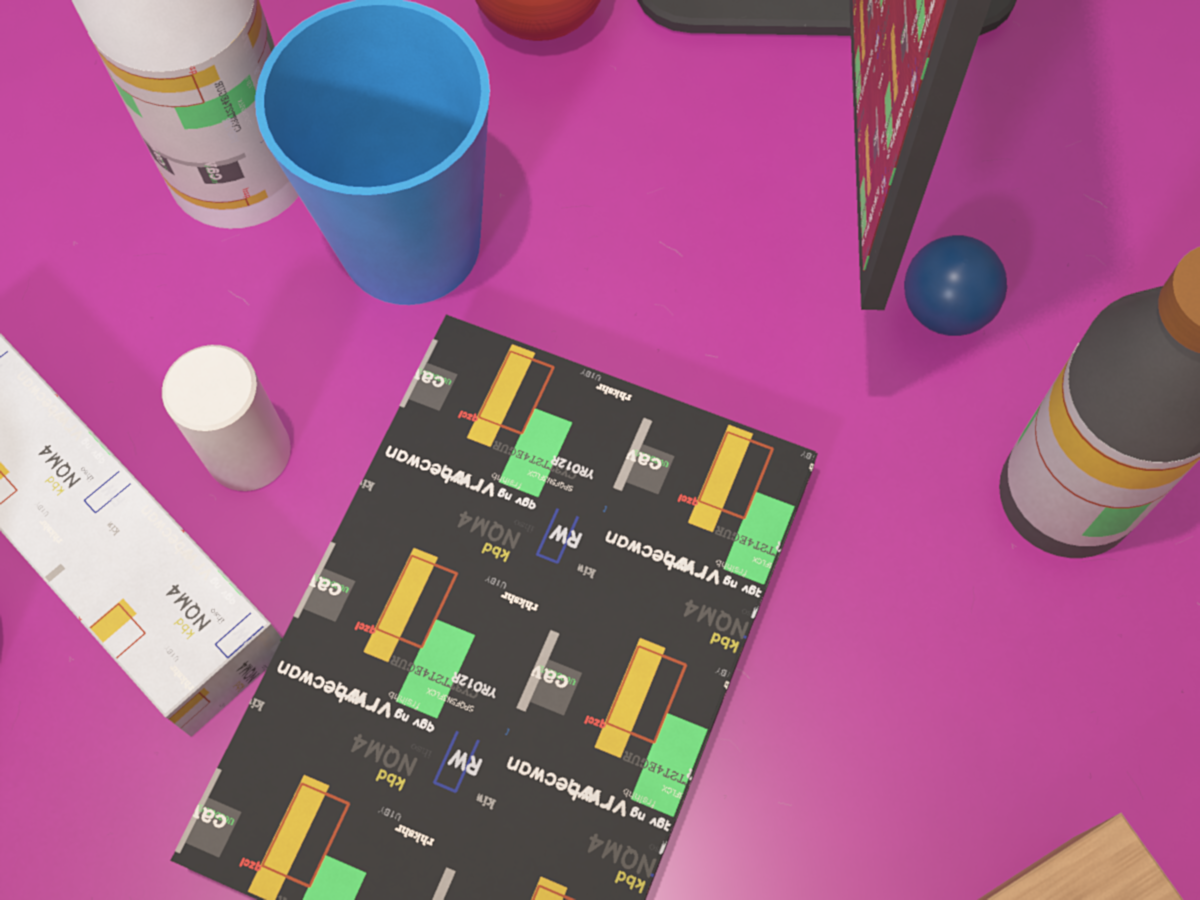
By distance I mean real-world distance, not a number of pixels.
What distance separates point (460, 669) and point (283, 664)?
0.208 ft

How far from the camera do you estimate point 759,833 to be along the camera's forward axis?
545 mm

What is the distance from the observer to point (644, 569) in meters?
0.56

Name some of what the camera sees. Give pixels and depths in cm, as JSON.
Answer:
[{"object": "ball", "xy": [955, 285], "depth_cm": 58.5}]

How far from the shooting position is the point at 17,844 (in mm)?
547

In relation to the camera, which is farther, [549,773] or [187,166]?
[187,166]

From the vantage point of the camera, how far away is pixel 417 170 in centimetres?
63.5

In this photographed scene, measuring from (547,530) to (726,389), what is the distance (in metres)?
0.10

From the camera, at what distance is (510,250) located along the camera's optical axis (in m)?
0.64

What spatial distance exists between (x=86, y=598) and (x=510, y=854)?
176mm

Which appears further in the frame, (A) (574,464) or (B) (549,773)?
(A) (574,464)

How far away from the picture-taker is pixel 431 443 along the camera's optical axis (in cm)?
57.8

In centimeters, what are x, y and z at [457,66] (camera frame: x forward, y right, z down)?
(56.4, -5.3, -14.2)

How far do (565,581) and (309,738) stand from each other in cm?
10.6

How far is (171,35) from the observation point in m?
0.52

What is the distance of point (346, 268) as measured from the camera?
0.61 metres

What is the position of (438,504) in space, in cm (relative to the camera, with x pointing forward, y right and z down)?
(56.9, -6.0, 2.0)

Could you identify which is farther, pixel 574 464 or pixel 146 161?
pixel 146 161
